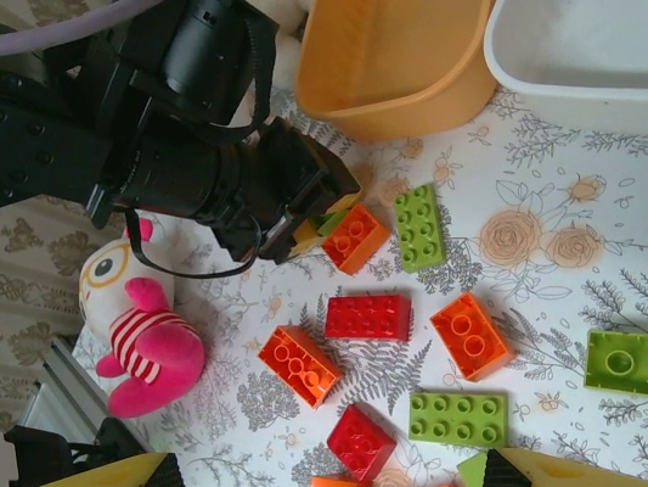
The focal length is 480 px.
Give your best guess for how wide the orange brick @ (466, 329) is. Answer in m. 0.032 m
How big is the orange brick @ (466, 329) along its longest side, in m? 0.050 m
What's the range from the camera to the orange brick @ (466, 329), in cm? 30.7 cm
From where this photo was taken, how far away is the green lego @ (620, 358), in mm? 248 mm
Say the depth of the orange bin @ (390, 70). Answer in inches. 16.5 in
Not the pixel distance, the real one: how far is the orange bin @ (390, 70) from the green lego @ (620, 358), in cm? 30.3 cm
